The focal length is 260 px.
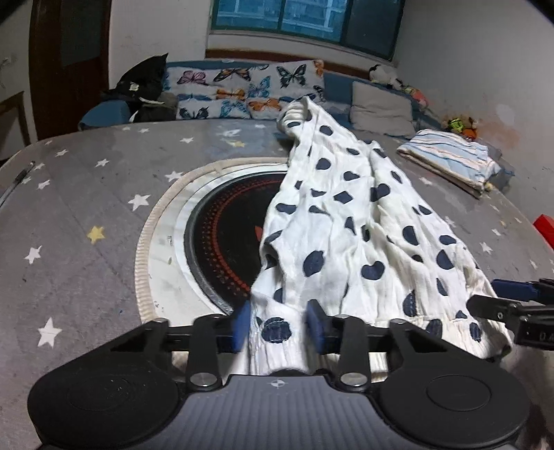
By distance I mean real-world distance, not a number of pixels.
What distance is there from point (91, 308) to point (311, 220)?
0.185 meters

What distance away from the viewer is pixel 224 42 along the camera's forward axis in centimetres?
182.4

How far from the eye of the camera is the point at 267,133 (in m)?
0.433

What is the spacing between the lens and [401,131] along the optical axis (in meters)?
1.839

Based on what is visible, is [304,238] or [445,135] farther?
[445,135]

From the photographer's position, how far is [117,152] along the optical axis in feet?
1.070

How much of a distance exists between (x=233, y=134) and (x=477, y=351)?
17.63 inches

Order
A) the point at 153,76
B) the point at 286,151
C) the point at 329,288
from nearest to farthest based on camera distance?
the point at 329,288, the point at 286,151, the point at 153,76

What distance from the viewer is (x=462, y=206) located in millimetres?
356

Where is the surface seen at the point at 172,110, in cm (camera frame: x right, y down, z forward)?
(-62.4, -77.8, 127.3)

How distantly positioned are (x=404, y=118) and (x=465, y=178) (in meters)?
1.895

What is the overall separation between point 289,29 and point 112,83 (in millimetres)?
1845

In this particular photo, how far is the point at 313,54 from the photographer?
6.639 ft

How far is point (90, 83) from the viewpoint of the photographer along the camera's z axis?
141.4 centimetres

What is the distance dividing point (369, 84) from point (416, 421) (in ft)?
7.691

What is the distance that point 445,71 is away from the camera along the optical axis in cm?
166.6

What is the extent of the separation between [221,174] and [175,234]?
0.380 feet

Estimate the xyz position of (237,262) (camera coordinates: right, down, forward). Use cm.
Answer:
(-3.4, 1.6, 20.7)

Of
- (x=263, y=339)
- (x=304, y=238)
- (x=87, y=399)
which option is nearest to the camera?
(x=87, y=399)

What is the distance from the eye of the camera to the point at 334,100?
1.800 metres

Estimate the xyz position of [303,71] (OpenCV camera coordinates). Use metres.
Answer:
(0.175, -1.266, 1.582)

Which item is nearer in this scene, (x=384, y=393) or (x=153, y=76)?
(x=384, y=393)

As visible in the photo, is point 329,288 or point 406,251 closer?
point 329,288
